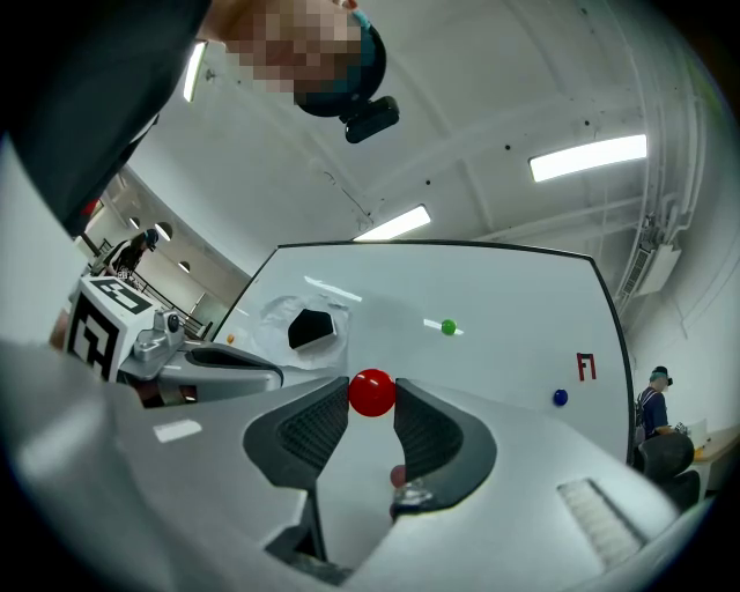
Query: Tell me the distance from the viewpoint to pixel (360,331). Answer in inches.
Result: 15.0 in.
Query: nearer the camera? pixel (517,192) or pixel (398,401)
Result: Pixel (398,401).
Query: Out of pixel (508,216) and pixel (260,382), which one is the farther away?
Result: Pixel (508,216).
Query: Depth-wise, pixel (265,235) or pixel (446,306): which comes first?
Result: Pixel (446,306).
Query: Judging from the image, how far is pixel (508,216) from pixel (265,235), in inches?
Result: 143.3 in.
